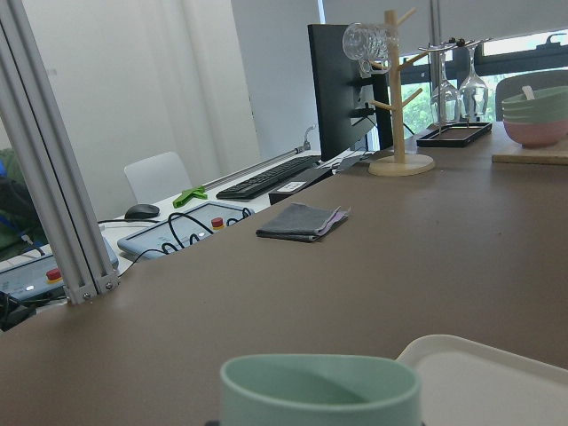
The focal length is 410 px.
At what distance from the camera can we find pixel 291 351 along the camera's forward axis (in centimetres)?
41.1

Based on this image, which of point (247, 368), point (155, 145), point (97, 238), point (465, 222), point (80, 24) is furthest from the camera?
point (155, 145)

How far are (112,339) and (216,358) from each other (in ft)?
0.482

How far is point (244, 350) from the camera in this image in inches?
16.78

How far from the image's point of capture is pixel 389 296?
47.6cm

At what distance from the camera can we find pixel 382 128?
47.70 inches

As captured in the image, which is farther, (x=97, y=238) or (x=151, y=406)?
(x=97, y=238)

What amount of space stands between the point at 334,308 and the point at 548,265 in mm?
257

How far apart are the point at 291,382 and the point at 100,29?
2816 millimetres

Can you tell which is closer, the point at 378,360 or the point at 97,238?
the point at 378,360

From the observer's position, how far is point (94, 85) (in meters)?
2.498

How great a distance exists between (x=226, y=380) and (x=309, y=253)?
1.556 ft

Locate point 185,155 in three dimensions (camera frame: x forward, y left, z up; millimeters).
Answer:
(2924, 698, 423)

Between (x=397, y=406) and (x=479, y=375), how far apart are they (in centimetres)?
21.4

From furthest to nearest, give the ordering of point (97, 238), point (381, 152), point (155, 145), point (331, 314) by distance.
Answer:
point (155, 145), point (381, 152), point (97, 238), point (331, 314)

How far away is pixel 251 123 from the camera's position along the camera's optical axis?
2.522m

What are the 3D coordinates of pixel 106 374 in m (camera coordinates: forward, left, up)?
(0.423, 0.183, -0.164)

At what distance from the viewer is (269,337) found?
0.439 m

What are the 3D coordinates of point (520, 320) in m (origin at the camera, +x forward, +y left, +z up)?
(0.399, -0.229, -0.102)

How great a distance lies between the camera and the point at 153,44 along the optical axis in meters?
2.713

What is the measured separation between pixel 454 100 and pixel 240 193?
26.84 inches

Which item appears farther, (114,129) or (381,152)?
(114,129)

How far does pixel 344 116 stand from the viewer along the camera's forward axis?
1.105 metres
